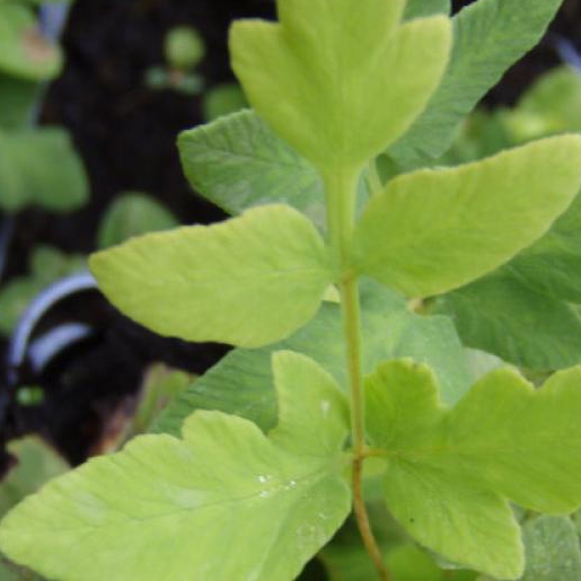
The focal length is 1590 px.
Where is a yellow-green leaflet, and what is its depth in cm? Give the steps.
Position in the image: (221, 278)
Edge pixels: (99, 287), (329, 269)
Apparent span = sqrt((329 - 99)**2 + (287 - 269)**2) = 231 px
True span ~ 2.7 cm
Depth = focal length * true span / apparent span = 1590 * 2.7 / 231 = 18.6 cm
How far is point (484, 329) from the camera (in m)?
0.242
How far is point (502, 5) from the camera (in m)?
0.220
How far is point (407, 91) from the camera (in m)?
0.184
